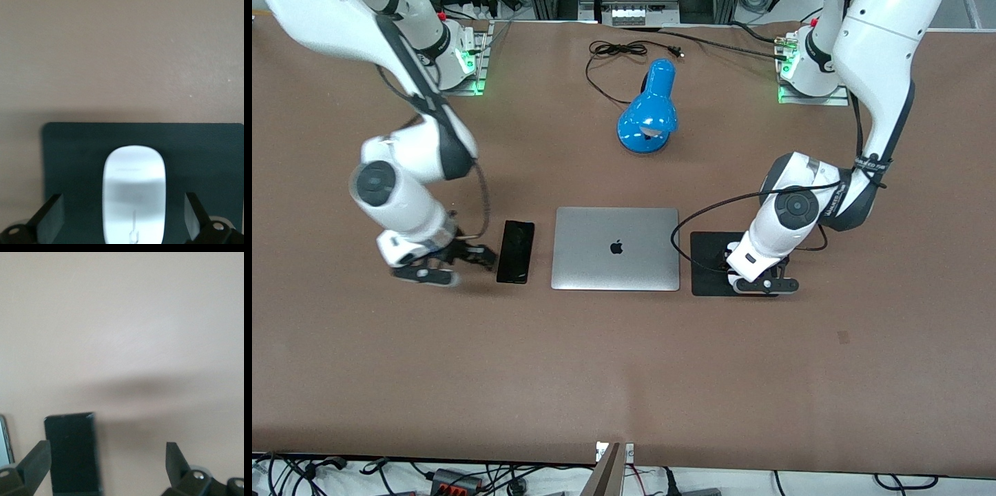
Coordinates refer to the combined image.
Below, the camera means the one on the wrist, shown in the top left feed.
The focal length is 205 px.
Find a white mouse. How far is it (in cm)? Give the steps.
Location: (134, 194)
Opposite edges: (102, 194), (165, 194)
Span in pixels = 165 − 102 = 63 px
Real span ≈ 6.1 cm
Distance from the camera = focal length × real span ÷ span in pixels = 205 × 6.1 ÷ 63 = 19.8 cm
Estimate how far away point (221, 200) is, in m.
0.214
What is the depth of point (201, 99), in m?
0.201
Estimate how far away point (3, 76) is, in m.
0.198
